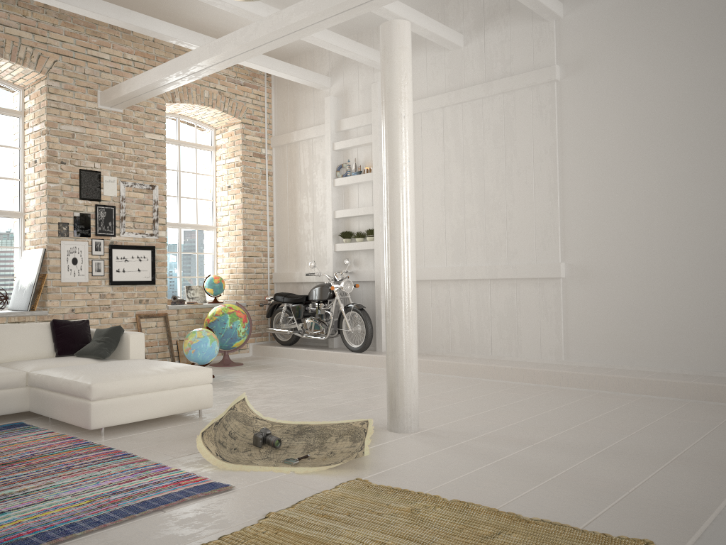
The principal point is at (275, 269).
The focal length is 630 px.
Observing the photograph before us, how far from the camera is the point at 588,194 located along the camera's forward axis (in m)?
6.96

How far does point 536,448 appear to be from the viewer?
4209 millimetres

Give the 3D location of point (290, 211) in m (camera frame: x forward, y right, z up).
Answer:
(10.21, 0.23, 0.93)

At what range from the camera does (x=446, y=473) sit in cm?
369

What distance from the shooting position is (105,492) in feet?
11.3

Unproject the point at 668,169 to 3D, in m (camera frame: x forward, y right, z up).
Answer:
(6.42, 3.98, 1.01)

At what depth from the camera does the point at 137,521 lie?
3021 mm

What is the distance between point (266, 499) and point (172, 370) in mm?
2090

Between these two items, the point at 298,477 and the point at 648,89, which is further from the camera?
the point at 648,89

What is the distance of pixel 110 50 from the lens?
27.5ft

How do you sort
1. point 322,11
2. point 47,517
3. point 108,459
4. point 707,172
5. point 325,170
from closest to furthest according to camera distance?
point 47,517 → point 108,459 → point 322,11 → point 707,172 → point 325,170

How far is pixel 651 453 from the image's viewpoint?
4047mm

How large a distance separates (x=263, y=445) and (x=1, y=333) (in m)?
3.06

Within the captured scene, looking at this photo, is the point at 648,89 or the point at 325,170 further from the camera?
the point at 325,170

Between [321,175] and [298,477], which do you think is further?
[321,175]

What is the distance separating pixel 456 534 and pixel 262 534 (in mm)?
857

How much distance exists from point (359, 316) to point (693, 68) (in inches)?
185

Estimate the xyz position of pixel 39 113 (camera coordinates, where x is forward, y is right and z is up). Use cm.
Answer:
(789, -295, 195)

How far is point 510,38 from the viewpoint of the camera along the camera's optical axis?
24.9ft

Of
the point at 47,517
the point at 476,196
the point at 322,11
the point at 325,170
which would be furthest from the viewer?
the point at 325,170

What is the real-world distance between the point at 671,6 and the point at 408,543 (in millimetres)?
6360

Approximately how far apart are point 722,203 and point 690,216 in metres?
0.29

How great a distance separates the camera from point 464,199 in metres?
8.01
